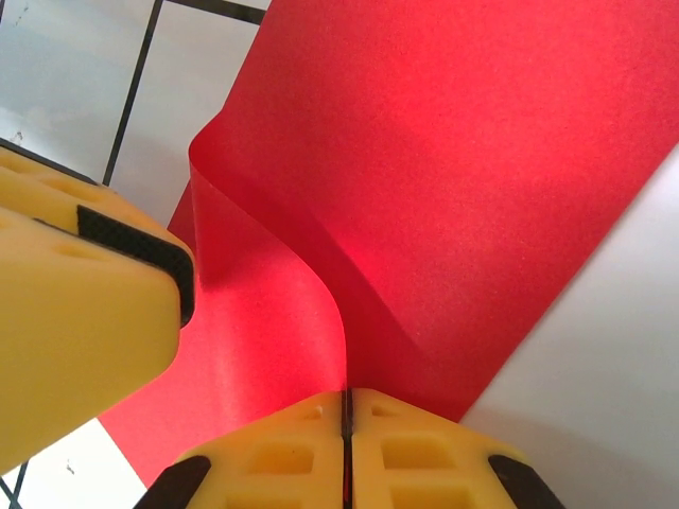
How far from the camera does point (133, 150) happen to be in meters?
0.134

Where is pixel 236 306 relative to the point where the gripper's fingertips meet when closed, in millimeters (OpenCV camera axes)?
(-29, -22, 17)

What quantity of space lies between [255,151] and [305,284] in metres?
0.038

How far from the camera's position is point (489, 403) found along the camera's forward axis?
0.082 metres

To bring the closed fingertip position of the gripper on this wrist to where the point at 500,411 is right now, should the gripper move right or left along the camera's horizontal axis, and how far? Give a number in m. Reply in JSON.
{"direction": "right", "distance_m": 0.029}

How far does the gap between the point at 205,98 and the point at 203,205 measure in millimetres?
31

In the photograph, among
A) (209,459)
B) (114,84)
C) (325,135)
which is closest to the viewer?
(209,459)

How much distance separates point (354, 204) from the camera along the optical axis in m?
0.096

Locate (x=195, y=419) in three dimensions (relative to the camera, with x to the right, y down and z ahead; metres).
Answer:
(-0.041, 0.046, 0.120)

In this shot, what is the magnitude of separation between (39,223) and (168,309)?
0.070 feet

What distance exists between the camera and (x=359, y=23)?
3.75 inches

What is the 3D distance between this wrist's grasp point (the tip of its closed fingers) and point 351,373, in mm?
9

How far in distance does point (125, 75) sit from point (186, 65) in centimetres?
2.8

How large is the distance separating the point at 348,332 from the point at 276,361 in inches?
0.85

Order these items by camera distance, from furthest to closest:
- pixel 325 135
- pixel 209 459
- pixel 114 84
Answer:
pixel 114 84 → pixel 325 135 → pixel 209 459

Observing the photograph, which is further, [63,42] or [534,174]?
[63,42]

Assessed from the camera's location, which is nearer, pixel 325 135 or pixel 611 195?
pixel 611 195

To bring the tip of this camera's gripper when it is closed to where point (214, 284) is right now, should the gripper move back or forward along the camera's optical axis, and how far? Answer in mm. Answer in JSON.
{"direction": "forward", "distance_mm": 21}

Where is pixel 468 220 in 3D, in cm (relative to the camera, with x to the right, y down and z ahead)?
(2.6, -0.8, 8.4)

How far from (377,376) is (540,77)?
68 mm

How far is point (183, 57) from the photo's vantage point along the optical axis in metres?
0.123

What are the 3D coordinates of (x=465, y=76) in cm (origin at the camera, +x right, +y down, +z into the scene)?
(2.5, -3.7, 8.4)

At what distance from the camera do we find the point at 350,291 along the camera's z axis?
9.5cm

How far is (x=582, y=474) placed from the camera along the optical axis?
2.93 inches

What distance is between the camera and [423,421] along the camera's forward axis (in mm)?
73

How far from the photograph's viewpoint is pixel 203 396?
0.388ft

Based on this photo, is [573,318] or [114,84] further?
[114,84]
